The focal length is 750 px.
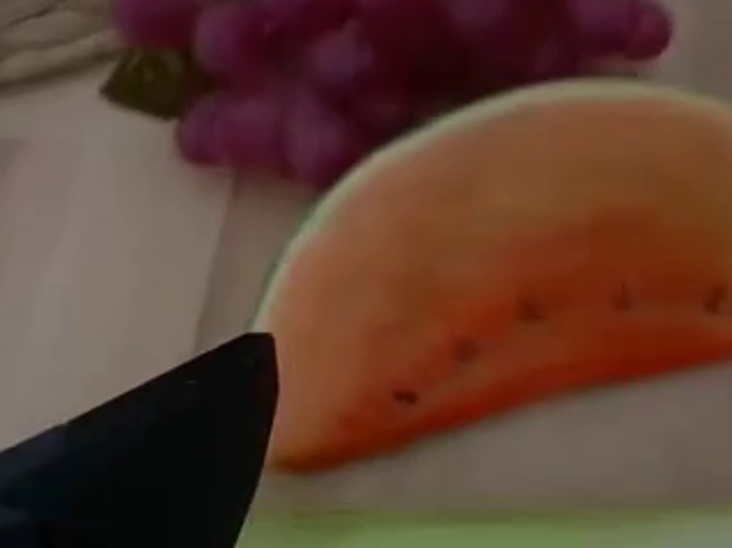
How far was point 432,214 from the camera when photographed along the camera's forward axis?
15.8 centimetres

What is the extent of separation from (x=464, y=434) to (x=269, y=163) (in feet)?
0.27

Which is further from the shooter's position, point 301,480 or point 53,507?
point 301,480

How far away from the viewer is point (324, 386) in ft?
0.56

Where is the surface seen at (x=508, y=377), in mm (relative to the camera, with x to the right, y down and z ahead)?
(33, 24, 170)

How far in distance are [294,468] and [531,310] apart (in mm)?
68

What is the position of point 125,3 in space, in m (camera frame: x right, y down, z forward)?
(-0.055, -0.063, 0.179)

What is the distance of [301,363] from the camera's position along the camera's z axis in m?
0.17

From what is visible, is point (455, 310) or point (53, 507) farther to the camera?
point (455, 310)

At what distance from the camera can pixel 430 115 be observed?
0.619 ft

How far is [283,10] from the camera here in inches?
6.86

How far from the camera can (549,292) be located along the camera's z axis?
163 mm

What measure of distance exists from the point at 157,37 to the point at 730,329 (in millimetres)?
151

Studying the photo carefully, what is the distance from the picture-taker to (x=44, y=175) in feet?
0.76

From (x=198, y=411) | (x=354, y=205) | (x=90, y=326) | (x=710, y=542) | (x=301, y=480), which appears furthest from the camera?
(x=90, y=326)

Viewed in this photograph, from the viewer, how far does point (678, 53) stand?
20.0 centimetres

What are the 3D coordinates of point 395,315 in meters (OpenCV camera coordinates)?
(0.007, 0.009, 0.163)

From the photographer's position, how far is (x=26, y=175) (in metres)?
0.23

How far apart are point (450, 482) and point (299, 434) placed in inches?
1.47

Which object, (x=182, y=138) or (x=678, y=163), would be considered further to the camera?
(x=182, y=138)

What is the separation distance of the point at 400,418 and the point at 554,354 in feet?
0.13

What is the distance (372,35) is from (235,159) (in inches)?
1.81

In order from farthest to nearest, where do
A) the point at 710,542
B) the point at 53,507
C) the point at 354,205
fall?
the point at 354,205 → the point at 710,542 → the point at 53,507
